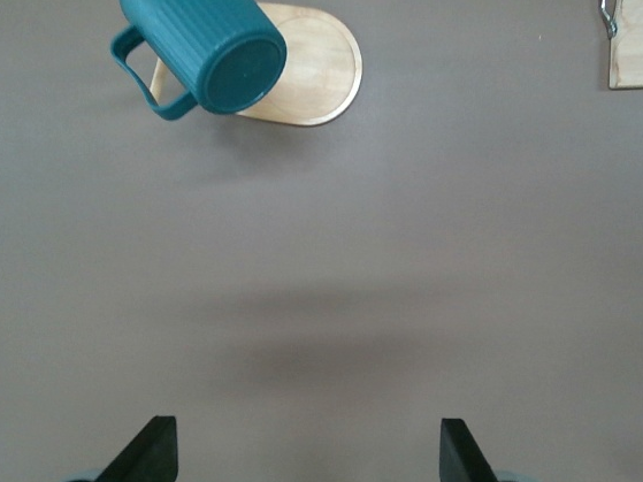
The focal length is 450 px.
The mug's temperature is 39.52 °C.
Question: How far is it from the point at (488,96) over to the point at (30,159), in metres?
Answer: 0.589 m

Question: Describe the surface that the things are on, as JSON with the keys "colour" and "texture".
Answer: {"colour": "grey", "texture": "smooth"}

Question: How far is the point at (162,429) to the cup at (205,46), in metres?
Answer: 0.248 m

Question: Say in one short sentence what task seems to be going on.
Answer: A gripper seems to be working with a mug and a wooden board, perhaps to pick up or place the mug.

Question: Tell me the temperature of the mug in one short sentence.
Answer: The mug's temperature is 39.52 °C.

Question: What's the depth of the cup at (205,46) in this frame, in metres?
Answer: 0.300 m

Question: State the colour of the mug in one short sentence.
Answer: The mug is teal blue.

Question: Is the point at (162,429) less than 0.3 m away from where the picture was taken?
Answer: yes

